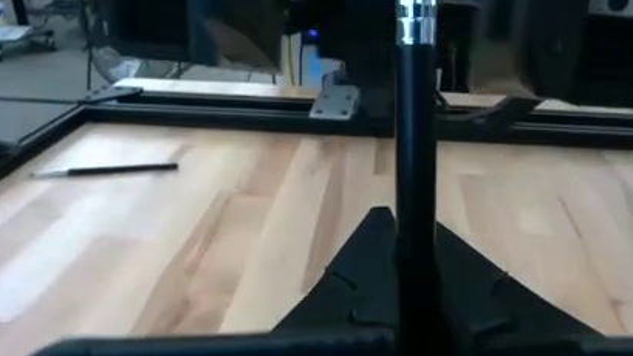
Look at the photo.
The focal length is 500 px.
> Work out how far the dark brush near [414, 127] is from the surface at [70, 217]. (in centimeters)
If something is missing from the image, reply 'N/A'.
My estimate is 43.3 cm.
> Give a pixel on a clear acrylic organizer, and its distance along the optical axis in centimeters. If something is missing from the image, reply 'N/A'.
N/A
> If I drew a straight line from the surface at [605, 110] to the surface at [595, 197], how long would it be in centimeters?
Looks like 21.3 cm.
